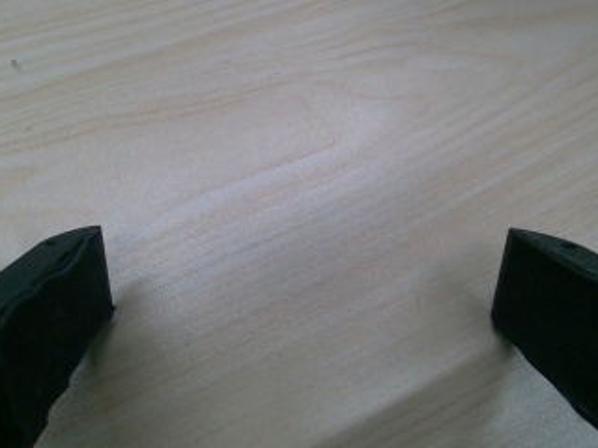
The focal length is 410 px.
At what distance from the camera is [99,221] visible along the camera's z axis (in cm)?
10.6

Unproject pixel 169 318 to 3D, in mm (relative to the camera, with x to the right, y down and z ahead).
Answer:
(-32, 23, 97)

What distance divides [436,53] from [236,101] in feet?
0.230

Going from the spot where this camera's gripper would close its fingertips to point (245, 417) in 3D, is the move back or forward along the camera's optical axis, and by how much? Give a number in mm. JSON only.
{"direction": "back", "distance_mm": 25}

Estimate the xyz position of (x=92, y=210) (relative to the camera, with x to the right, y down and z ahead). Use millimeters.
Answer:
(-57, -4, 107)

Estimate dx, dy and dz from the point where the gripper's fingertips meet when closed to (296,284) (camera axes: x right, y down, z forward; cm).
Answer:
(-0.1, 0.8, -1.1)

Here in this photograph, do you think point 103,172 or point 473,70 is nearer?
point 103,172

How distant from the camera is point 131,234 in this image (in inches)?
4.14

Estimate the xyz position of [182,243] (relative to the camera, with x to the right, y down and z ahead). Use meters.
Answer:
(-0.031, 0.005, 0.105)

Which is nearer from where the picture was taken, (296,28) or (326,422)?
(326,422)

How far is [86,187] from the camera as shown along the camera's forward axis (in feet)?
0.361

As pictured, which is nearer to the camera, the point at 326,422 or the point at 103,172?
the point at 326,422

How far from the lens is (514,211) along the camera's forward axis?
0.115 meters

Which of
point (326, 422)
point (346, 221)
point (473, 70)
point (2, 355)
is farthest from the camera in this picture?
point (473, 70)

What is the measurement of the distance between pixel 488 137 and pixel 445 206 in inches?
1.15

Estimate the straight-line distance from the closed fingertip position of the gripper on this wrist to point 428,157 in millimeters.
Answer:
47

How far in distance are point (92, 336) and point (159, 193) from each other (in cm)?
4.5

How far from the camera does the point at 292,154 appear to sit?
0.119 meters

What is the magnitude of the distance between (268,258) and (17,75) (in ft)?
0.344

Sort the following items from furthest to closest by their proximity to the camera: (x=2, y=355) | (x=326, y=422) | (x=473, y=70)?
(x=473, y=70), (x=326, y=422), (x=2, y=355)

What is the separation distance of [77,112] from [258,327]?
87 millimetres

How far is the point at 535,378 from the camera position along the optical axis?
0.097 m

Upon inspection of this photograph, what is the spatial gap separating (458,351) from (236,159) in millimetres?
76

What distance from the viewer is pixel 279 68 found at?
5.26 inches

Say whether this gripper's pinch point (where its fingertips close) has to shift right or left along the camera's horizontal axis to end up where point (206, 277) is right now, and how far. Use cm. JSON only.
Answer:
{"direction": "left", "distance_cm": 2.3}

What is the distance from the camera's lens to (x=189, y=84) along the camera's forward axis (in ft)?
0.420

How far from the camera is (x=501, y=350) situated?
3.89 inches
